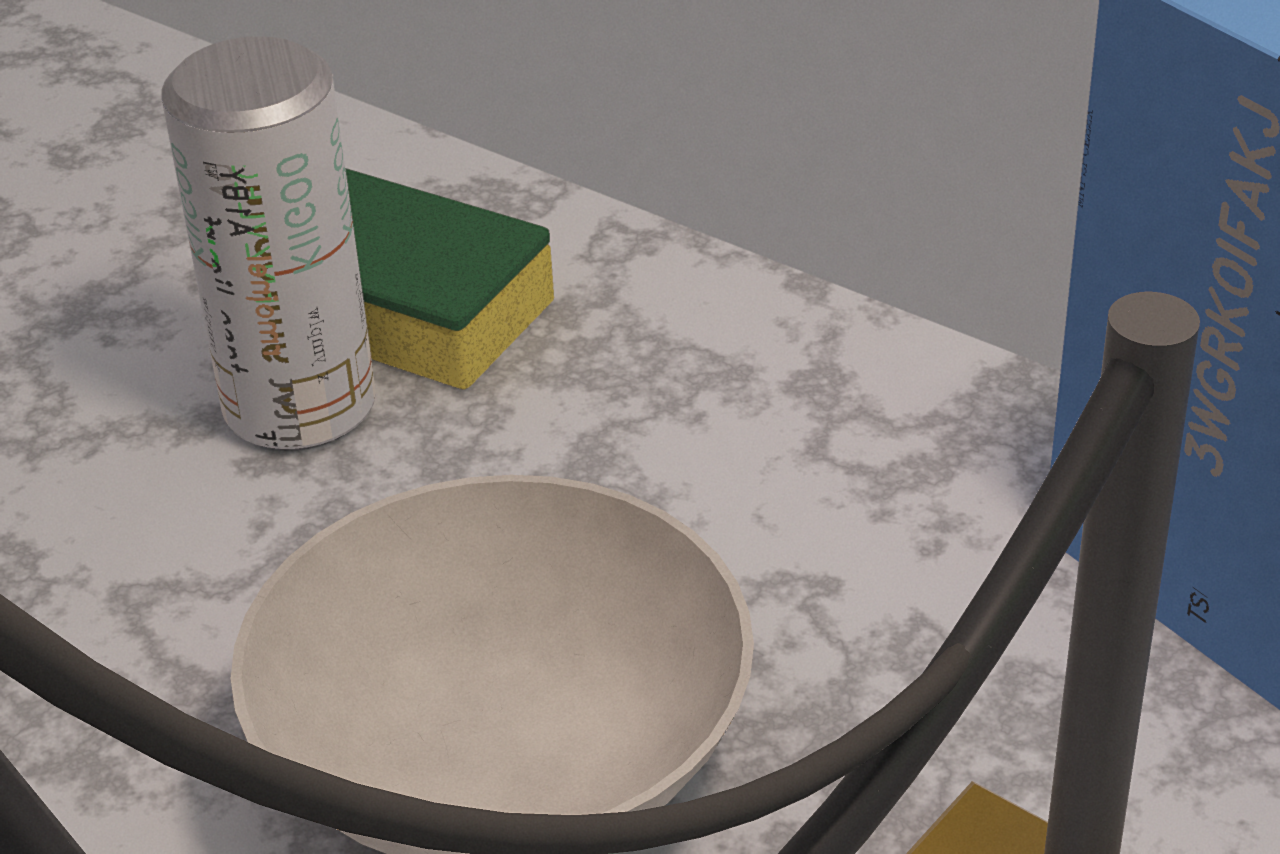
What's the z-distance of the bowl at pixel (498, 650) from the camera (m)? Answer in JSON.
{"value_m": 0.698}

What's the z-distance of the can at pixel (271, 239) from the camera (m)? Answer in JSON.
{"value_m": 0.723}

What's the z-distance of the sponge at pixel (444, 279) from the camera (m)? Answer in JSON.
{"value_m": 0.800}

